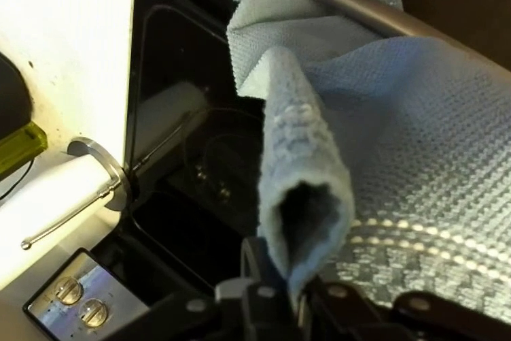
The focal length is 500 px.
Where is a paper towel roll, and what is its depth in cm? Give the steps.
Location: (67, 184)
Edge pixels: (17, 192), (58, 242)
Span in pixels = √((58 − 17)² + (242 − 192)²) = 65 px
Actual span ≈ 11.7 cm
Distance = focal length × actual span ÷ span in pixels = 500 × 11.7 ÷ 65 = 90.0 cm
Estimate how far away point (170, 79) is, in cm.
68.2
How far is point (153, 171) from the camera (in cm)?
86.2
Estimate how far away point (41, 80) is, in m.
0.91
